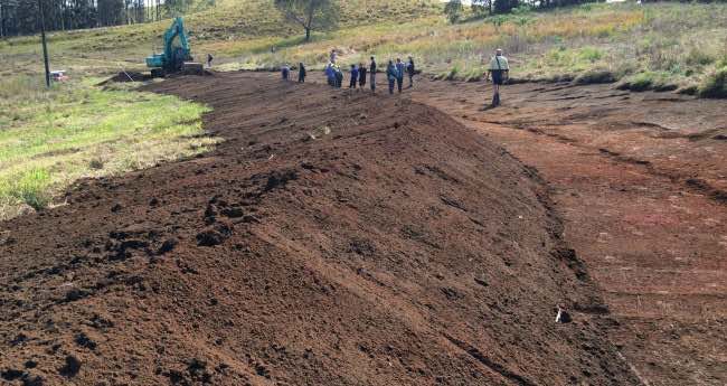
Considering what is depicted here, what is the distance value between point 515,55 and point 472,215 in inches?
1013

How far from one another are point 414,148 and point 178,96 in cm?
2100

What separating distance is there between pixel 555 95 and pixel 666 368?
679 inches

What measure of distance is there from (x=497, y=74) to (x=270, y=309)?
16.9 metres

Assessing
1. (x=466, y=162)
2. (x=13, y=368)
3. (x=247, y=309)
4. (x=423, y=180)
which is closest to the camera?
(x=13, y=368)

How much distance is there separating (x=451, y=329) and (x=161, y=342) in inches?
92.5

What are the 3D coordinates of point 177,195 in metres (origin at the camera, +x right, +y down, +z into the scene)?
(-2.49, 0.03, 8.70)

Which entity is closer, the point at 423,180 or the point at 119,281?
the point at 119,281

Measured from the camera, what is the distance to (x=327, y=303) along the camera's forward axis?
16.0 ft

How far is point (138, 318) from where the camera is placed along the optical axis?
4.19 meters

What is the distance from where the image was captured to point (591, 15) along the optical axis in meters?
49.1

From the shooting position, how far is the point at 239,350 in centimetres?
414

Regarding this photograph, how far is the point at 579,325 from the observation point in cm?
614

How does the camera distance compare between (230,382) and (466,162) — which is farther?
(466,162)

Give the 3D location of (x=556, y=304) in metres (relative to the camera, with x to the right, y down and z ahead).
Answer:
(1.92, 1.11, 6.47)

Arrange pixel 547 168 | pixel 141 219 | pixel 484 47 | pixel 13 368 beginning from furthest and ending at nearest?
pixel 484 47 → pixel 547 168 → pixel 141 219 → pixel 13 368

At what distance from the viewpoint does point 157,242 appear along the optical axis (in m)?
5.66

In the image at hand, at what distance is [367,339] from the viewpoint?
4691mm

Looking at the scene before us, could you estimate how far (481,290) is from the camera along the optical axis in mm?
6211

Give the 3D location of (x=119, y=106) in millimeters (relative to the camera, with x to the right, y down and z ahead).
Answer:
(-9703, -3419, 25781)

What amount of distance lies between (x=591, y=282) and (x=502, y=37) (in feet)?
116

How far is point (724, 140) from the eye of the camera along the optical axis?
1270 cm

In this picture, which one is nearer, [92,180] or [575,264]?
[575,264]
